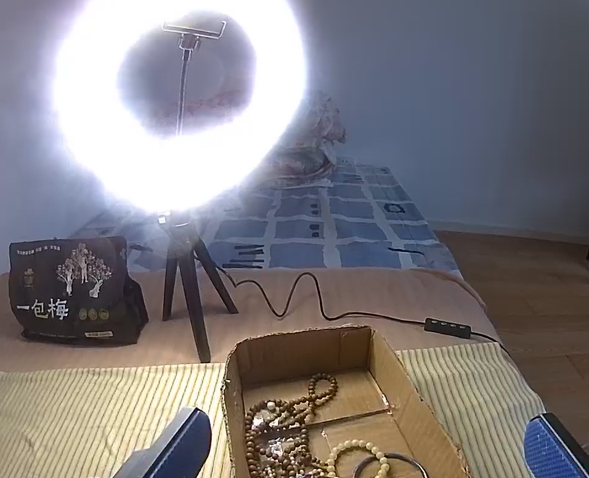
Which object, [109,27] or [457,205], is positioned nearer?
[109,27]

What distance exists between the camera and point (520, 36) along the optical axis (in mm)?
1362

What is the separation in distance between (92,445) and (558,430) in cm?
42.7

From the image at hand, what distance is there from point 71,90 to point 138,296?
30.6 centimetres

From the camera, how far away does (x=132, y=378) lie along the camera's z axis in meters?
0.43

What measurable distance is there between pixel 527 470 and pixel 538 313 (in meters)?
1.02

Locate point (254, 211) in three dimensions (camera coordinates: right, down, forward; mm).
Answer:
(-112, -76, 1050)

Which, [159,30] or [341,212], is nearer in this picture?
[159,30]

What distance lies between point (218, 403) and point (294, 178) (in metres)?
0.94

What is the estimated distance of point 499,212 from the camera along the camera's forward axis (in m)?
1.72

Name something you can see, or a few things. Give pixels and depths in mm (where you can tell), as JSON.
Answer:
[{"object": "striped cloth", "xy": [53, 445], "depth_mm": 321}, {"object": "shallow cardboard box", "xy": [423, 414], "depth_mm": 305}, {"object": "pale bead bracelet", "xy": [361, 466]}]

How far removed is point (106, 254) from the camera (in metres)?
0.49

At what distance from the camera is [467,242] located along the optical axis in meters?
1.66

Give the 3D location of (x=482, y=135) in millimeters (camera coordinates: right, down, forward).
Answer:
(853, -518, 1584)

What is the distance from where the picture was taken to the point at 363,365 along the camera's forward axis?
0.43 m

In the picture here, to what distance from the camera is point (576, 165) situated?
155.9 centimetres

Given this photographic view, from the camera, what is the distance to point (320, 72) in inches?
61.21

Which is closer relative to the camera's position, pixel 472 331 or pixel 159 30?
pixel 159 30
